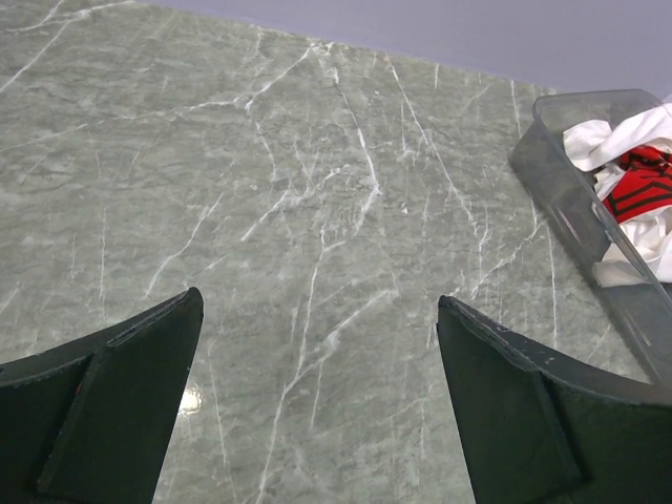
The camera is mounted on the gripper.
> Which lies at the greater depth: the surface at (130, 252) or the surface at (566, 292)?
the surface at (566, 292)
> Which lies at the greater depth: the surface at (530, 322) or the surface at (33, 176)?
the surface at (530, 322)
> Which lies at the greater depth: the surface at (78, 111) or the surface at (489, 166)?
the surface at (489, 166)
